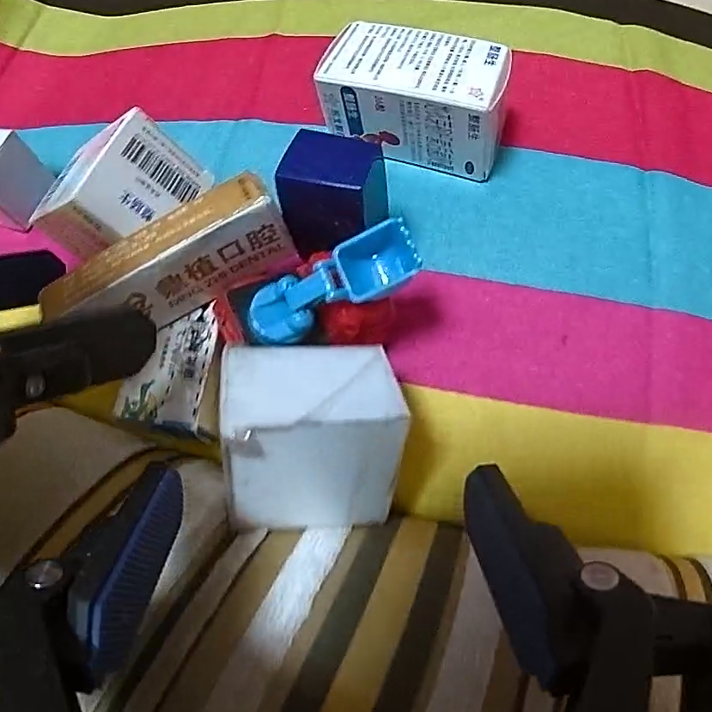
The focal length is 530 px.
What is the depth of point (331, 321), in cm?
14.6
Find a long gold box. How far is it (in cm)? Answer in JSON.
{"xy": [180, 267], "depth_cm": 14.6}
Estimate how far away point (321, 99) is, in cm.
18.7
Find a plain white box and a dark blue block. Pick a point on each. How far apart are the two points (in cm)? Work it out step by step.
Plain white box: at (312, 438), depth ≈ 11.6 cm
Dark blue block: at (327, 190), depth ≈ 14.8 cm
Gap across the image ≈ 6.4 cm
Depth gap = 14.8 - 11.6 = 3.2 cm
Straight-line distance = √(gap across the image² + depth gap²) = √(6.4² + 3.2²) = 7.2 cm
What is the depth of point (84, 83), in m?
0.274
